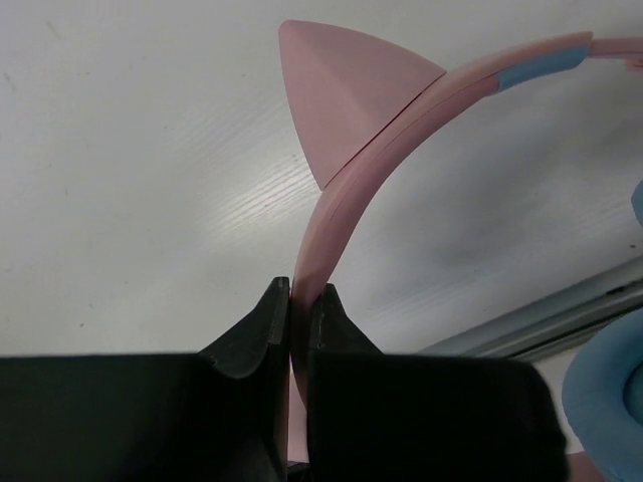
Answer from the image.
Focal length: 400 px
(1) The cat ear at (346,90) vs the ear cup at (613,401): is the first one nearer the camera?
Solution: yes
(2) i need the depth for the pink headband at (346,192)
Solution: about 4.6 inches
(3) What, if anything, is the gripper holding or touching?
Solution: The gripper is holding the pink headband of a pair of headphones between its black fingers.
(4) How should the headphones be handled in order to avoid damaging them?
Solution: They should be held gently but securely, without bending or twisting them forcefully.
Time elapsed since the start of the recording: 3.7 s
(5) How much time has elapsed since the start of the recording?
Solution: The elapsed time since the start of the recording is 3.7 s.
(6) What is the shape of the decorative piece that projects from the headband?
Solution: It is roughly triangular, with a pointed tip resembling a cat's ear.
